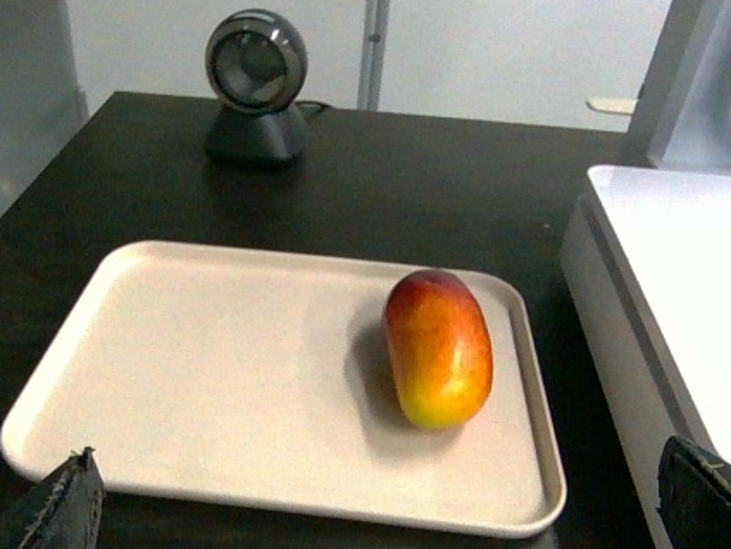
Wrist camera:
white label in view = false
viewer distance to the mango = 15 inches
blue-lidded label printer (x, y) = not in view
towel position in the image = no towel in this image
